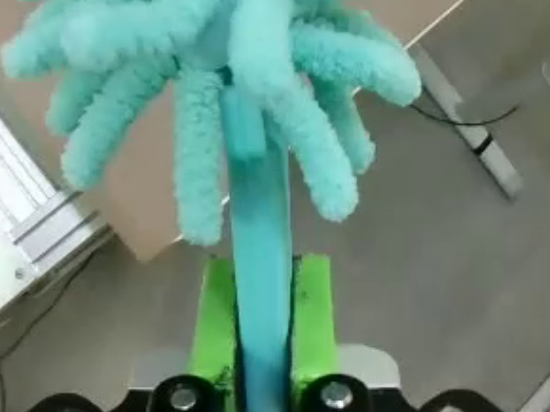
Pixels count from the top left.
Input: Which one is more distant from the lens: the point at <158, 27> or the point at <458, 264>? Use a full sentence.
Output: For the point at <158, 27> versus the point at <458, 264>, the deeper object is the point at <458, 264>.
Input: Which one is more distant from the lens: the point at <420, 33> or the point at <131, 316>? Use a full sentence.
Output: For the point at <420, 33> versus the point at <131, 316>, the deeper object is the point at <131, 316>.
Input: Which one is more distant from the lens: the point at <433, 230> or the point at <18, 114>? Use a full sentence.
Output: For the point at <433, 230> versus the point at <18, 114>, the deeper object is the point at <433, 230>.
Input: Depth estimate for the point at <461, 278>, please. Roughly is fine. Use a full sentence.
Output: Along the camera's viewing axis, the point at <461, 278> is 172 cm out.
